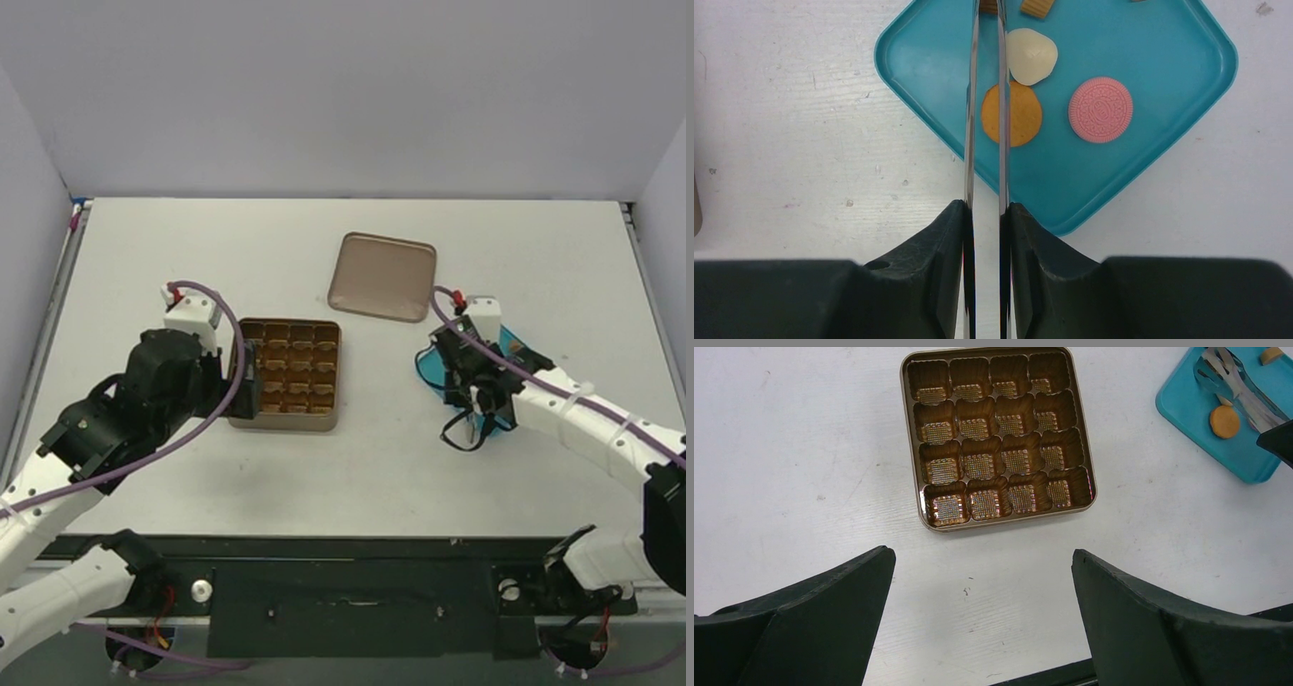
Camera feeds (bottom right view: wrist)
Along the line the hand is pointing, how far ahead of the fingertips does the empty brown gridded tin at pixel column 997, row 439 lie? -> Still 20.4 cm.
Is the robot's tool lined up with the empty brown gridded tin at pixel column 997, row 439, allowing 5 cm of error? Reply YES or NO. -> NO
